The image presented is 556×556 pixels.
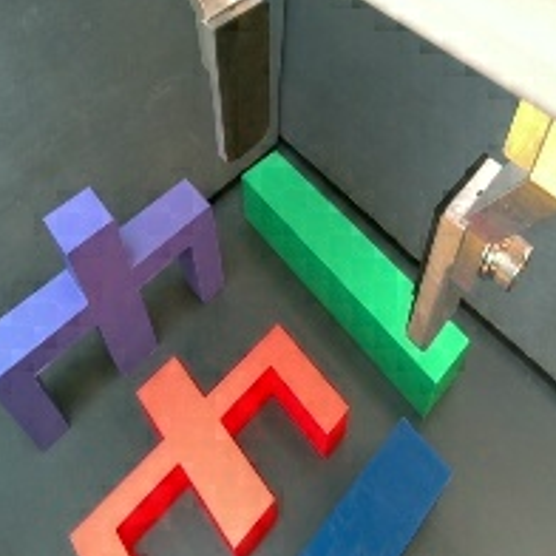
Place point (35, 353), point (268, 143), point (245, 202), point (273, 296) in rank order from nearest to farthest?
point (35, 353), point (273, 296), point (245, 202), point (268, 143)

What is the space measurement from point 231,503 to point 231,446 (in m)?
0.026

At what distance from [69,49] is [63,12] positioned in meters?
0.019

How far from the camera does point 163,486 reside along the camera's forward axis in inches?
10.31

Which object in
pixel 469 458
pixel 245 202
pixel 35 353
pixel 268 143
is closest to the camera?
pixel 35 353

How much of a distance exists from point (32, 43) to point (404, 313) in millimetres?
300

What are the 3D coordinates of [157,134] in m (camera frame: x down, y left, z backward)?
(-0.089, 0.100, -0.378)

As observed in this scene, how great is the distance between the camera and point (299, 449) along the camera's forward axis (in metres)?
0.294

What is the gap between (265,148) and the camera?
1.410 feet

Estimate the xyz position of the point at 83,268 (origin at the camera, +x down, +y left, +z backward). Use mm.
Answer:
(-4, 112, -261)

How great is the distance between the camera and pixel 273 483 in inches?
11.15

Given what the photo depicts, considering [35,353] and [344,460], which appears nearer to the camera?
[35,353]

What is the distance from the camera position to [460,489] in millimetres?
276

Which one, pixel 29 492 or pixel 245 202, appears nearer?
pixel 29 492

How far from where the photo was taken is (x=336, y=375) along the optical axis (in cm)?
32.0

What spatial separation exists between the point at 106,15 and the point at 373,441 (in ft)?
1.023

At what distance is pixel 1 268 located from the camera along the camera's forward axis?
324 millimetres

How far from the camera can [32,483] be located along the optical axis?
28.9 centimetres

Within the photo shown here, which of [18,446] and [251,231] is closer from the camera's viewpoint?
[18,446]

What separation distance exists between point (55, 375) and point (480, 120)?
1.149ft

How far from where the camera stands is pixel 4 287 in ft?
1.070

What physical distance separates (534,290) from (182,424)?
0.832 ft

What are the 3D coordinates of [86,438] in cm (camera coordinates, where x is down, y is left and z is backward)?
(8.2, 13.0, -30.4)
